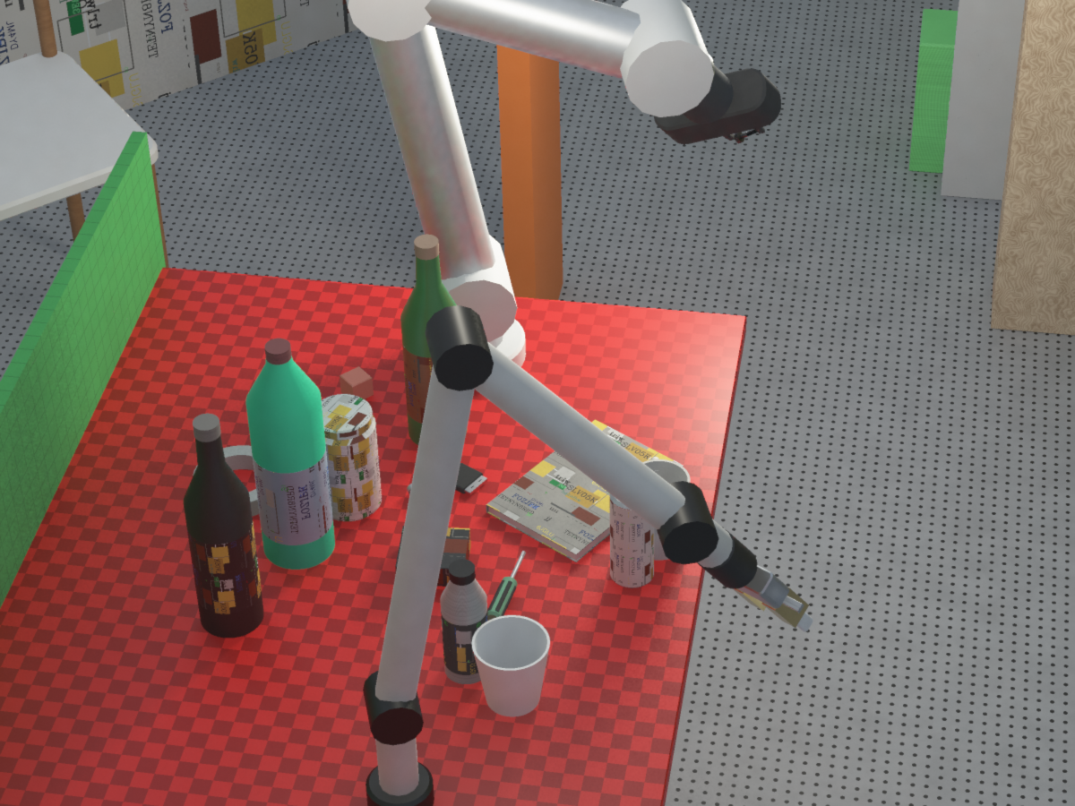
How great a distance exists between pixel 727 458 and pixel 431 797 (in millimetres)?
1697

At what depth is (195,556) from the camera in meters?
2.937

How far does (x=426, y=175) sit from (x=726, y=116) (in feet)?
1.246

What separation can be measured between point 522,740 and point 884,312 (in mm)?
2011

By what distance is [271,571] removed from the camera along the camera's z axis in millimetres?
3091

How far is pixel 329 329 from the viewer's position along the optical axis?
346.5 centimetres

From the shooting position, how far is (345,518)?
3148 mm

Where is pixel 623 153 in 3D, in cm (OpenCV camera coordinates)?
(17.4, -50.2, 511.4)

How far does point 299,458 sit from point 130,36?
241.3 cm

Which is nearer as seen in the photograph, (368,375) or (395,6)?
(395,6)

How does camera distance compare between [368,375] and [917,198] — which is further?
[917,198]

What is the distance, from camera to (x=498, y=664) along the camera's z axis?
9.589ft

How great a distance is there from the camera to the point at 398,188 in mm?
5035

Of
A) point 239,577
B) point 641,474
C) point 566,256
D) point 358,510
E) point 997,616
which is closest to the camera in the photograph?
point 641,474

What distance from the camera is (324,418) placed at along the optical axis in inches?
121.38

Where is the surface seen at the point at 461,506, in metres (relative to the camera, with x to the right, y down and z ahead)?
(-0.095, 0.129, 3.177)

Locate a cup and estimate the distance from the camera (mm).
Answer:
[511, 663], 2927 mm

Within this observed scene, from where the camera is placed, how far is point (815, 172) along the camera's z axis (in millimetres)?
5047

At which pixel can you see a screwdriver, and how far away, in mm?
[504, 593], 3023 mm
